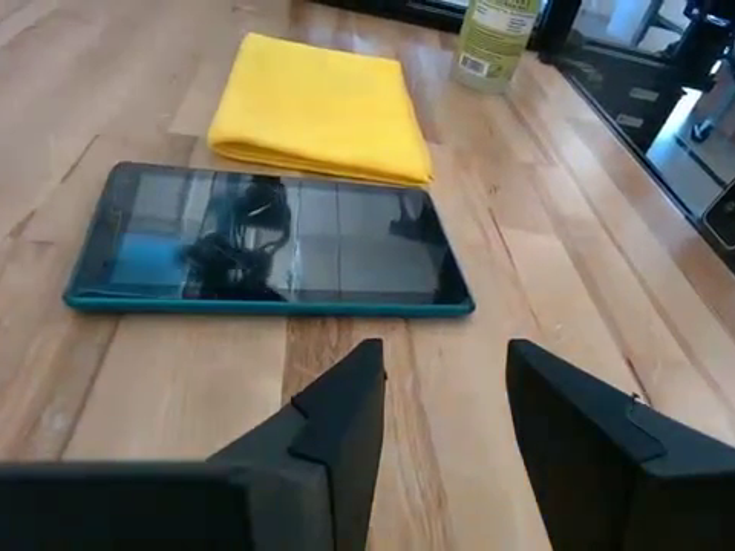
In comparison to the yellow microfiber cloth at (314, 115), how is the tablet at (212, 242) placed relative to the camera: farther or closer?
Closer.
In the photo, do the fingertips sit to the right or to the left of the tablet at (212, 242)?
Right.
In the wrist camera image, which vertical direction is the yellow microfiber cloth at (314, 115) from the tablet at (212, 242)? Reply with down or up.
Up.
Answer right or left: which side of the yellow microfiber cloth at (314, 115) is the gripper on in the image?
Right.
